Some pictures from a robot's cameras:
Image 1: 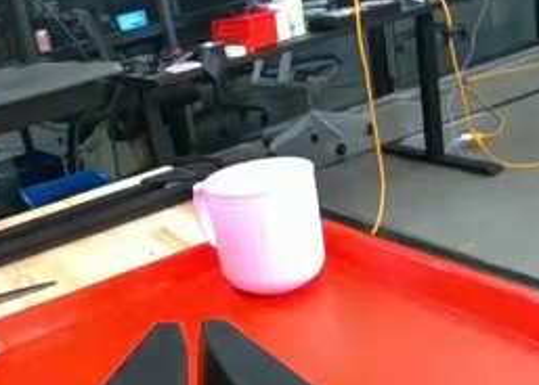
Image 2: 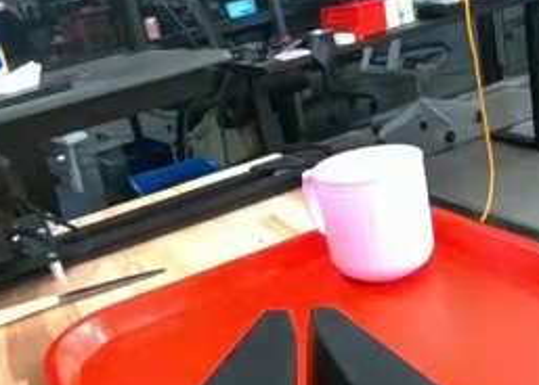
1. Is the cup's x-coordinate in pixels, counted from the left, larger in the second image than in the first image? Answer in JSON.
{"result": "yes"}
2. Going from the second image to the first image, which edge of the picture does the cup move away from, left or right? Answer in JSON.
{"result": "right"}
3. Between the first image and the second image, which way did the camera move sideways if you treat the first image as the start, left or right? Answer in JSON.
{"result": "left"}
